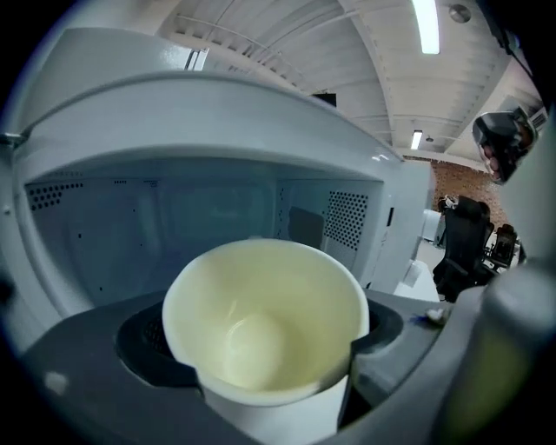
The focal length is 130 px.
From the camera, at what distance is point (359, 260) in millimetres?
139

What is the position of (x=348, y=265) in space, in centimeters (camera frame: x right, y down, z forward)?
(8.9, 5.8, 15.3)

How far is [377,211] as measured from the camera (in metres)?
0.119

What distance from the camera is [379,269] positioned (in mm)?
140

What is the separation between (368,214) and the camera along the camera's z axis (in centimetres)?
12.9

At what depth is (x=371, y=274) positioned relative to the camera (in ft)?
0.449

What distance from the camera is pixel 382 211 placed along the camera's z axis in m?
0.114

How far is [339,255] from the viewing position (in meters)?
0.168

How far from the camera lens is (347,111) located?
7.643 feet

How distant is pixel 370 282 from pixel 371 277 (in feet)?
0.035

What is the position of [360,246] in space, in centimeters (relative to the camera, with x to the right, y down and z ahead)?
(9.5, 3.0, 13.8)

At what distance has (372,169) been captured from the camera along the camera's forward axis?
0.092 m

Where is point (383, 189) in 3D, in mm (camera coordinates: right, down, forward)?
(101, -30, 106)
